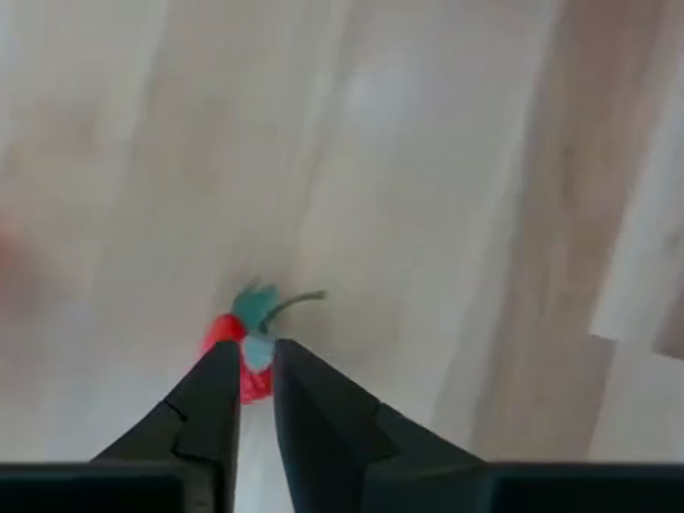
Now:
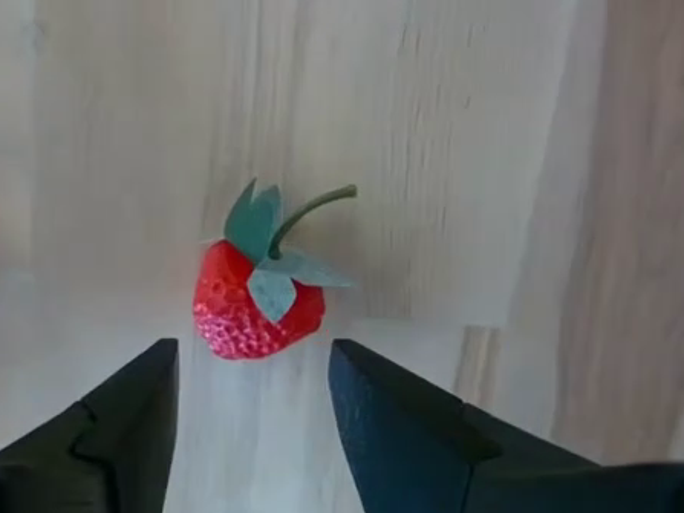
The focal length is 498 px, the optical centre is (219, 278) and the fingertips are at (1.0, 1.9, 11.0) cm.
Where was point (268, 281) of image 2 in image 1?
[256, 345]
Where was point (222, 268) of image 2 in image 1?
[225, 332]
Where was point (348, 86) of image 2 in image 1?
[337, 220]
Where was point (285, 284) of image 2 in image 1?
[267, 349]
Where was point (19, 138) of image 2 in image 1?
[100, 210]
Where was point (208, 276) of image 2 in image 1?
[214, 335]
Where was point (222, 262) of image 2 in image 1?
[225, 328]
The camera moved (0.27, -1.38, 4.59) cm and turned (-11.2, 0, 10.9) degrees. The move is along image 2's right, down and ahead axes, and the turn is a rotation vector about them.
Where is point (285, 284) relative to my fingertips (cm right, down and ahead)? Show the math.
In image 1: (267, 349)
Lens distortion: small
With the camera's turn undone = (267, 349) rotated by (11.2, 0, -10.9) degrees = (270, 241)
Disparity in y = 241 − 284 = -43 px
Pixels from centre = 241 − 278 = -37 px
Depth = (focal length × move down − pixels from centre × move ahead) / disparity = (498 × (-1.38) − (-37) × 4.59) / (-43) = (-687.24 − (-169.83)) / (-43) = -517.41 / (-43) = 12.0 cm
Right of the camera = (x − centre x) × depth / focal length = (285 − 219) × 12.0 / 498 = 1.6 cm
Down from the camera = (y − centre y) × depth / focal length = (284 − 278) × 12.0 / 498 = 0.1 cm
From the fingertips = (right, down, depth) − fingertips = (1.6, 0.1, 12.0) − (1.0, 1.9, 11.0) = (0.6, -1.8, 1.0) cm
Between the fingers? no
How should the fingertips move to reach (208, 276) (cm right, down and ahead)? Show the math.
In image 1: (214, 335)
Lens distortion: small
With the camera's turn undone = (214, 335) rotated by (11.2, 0, -10.9) degrees = (216, 238)
Disparity in y = 238 − 276 = -38 px
Pixels from centre = 238 − 278 = -40 px
Depth = (focal length × move down − pixels from centre × move ahead) / disparity = (498 × (-1.38) − (-40) × 4.59) / (-38) = (-687.24 − (-183.6)) / (-38) = -503.64 / (-38) = 13.3 cm
Right of the camera = (x − centre x) × depth / focal length = (208 − 219) × 13.3 / 498 = -0.3 cm
Down from the camera = (y − centre y) × depth / focal length = (276 − 278) × 13.3 / 498 = -0.1 cm
From the fingertips = (right, down, depth) − fingertips = (-0.3, -0.1, 13.3) − (1.0, 1.9, 11.0) = (-1.3, -2.0, 2.3) cm
Between the fingers? no
